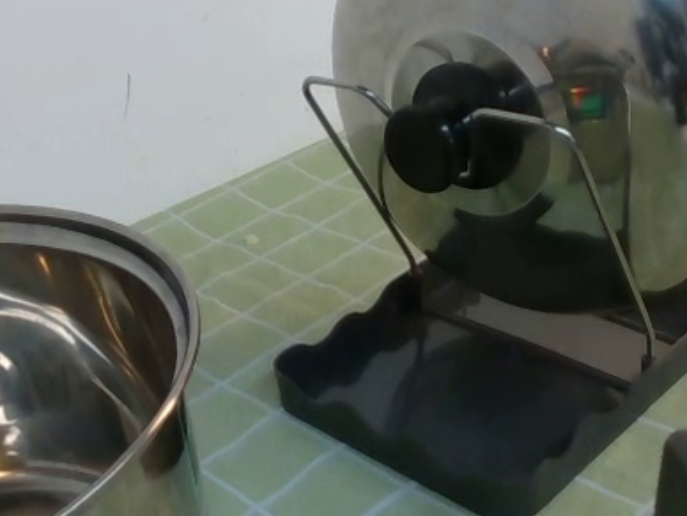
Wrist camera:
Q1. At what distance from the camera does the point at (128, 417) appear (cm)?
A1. ~41.0 cm.

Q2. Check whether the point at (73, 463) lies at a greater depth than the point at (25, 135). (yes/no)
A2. No.

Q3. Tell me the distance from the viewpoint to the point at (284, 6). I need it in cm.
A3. ~72.8 cm.

